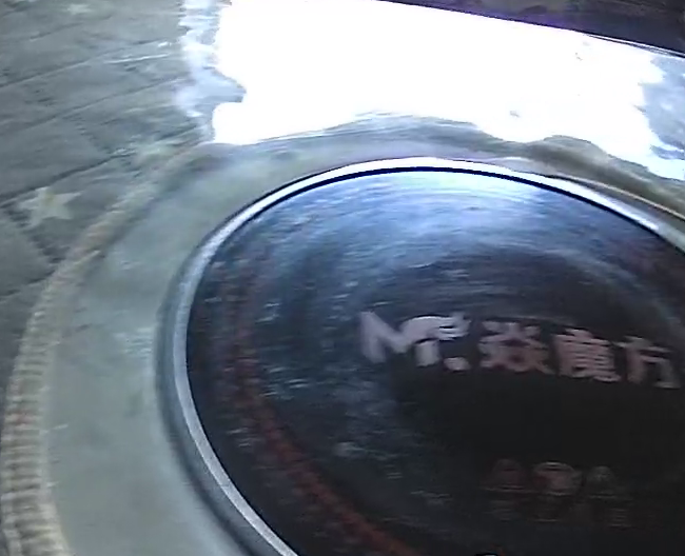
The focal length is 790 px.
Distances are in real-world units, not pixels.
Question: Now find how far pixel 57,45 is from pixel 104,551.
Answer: 0.334 m.

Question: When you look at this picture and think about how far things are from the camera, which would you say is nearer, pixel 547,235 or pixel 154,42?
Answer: Pixel 547,235.

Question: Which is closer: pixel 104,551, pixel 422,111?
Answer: Pixel 104,551.

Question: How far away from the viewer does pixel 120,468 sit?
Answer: 0.201 m.

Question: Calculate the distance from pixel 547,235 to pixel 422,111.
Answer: 0.106 m.

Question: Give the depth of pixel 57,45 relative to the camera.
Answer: 0.421 m.

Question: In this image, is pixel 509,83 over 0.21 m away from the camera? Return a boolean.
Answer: True

